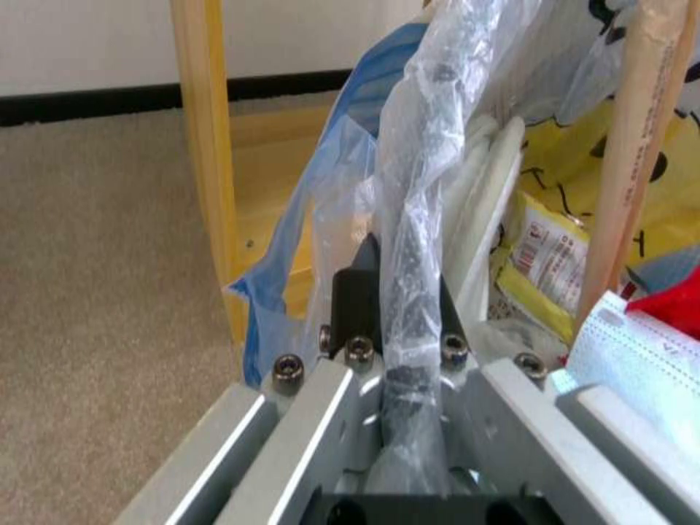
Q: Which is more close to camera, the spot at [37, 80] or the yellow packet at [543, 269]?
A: The yellow packet at [543, 269]
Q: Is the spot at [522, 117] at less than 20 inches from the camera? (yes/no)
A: Yes
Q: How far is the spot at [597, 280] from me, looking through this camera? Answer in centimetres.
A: 15.2 centimetres
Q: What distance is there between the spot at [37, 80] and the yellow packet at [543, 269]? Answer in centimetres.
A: 103.4 centimetres
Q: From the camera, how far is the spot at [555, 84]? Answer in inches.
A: 6.3 inches
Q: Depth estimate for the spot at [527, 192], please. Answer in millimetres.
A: 199 millimetres
